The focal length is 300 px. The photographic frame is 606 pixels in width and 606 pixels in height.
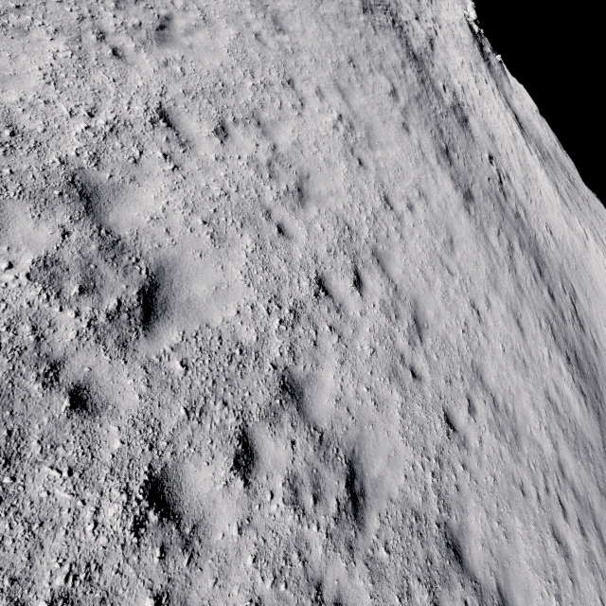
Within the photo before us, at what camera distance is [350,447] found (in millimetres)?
4957

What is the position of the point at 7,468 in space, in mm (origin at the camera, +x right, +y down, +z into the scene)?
(-2689, 1502, 2754)

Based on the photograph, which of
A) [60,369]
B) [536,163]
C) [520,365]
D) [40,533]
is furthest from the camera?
[536,163]

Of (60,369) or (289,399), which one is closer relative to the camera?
(60,369)

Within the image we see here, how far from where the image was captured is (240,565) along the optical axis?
345 cm

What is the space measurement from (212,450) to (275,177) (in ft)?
17.1

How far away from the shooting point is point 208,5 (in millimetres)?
7242

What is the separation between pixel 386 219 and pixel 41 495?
8.27m

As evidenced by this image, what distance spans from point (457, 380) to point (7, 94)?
9.66 m

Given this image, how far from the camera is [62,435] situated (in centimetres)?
305

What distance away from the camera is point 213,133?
19.2ft

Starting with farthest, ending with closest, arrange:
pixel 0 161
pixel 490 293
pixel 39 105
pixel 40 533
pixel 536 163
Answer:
pixel 536 163, pixel 490 293, pixel 39 105, pixel 0 161, pixel 40 533

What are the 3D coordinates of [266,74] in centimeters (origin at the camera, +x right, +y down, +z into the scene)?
(-91, -569, 754)

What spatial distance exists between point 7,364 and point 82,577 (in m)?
2.13

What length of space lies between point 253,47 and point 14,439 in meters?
9.18

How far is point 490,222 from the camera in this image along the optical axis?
41.5 ft

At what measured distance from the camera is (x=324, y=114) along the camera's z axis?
8.34m

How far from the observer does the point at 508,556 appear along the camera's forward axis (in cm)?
605

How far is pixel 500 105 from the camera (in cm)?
2398

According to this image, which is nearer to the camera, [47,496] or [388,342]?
[47,496]

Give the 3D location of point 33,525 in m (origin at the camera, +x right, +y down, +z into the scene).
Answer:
(-2.41, 1.98, 2.71)

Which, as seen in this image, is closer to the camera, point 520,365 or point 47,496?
point 47,496

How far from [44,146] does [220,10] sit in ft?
20.3
